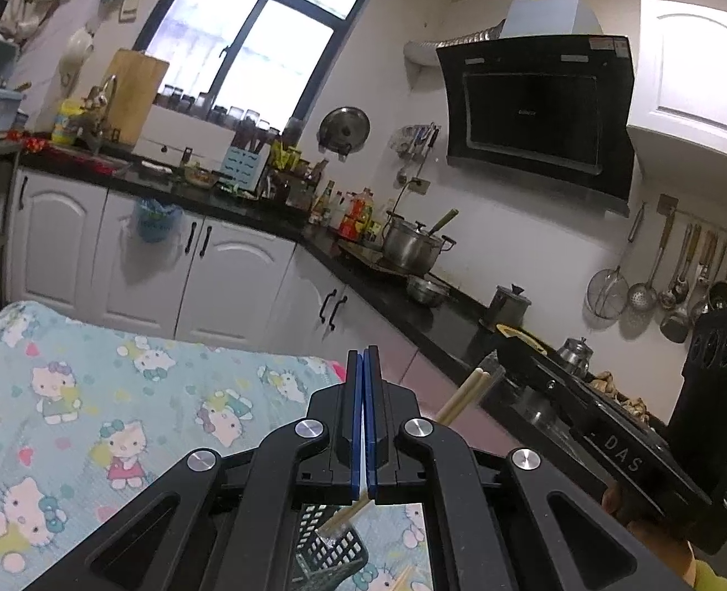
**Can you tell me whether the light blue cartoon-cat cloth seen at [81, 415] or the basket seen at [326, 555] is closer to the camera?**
The basket.

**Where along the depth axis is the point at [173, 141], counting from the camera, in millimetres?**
1431 millimetres.

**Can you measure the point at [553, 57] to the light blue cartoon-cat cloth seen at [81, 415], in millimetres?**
1489 millimetres.

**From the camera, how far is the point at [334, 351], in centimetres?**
109.3 centimetres.

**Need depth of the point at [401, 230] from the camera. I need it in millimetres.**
1264 millimetres.

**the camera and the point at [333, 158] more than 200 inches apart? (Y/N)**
N.

